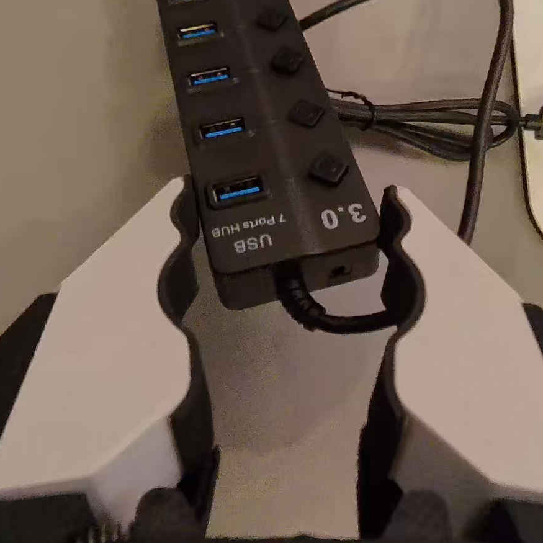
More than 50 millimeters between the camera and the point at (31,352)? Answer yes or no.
yes
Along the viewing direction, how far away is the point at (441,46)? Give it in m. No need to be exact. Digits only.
0.23
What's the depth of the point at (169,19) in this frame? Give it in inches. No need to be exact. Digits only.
6
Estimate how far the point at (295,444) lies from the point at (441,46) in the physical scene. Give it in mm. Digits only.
195
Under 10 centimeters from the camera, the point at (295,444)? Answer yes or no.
no
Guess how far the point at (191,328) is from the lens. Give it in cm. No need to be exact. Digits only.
20
